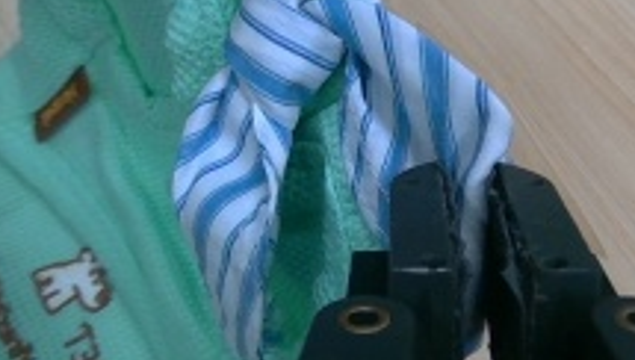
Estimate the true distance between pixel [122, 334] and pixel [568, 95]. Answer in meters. 0.210
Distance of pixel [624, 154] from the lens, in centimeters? 27.8
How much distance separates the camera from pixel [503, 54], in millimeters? 289
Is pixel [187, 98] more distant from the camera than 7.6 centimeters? yes
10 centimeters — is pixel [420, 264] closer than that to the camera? yes
